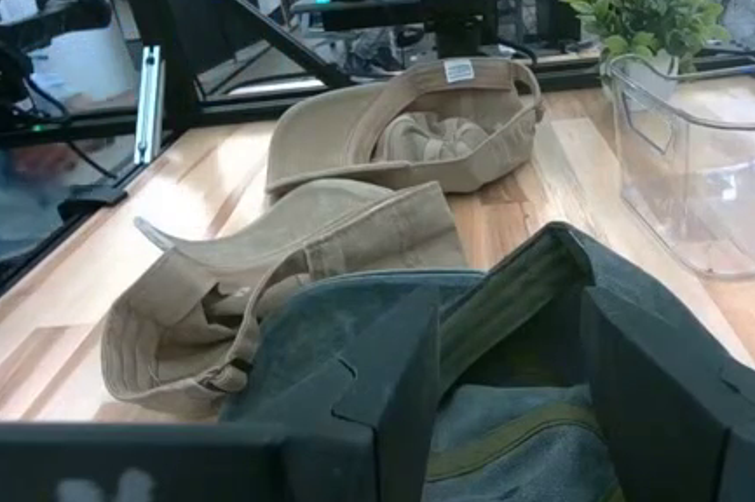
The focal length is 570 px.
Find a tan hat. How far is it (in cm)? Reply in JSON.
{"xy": [438, 126], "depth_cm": 59.6}
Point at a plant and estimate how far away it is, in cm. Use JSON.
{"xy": [654, 14], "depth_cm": 58.1}
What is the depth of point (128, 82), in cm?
79.2
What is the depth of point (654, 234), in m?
0.410
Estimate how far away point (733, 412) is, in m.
0.061
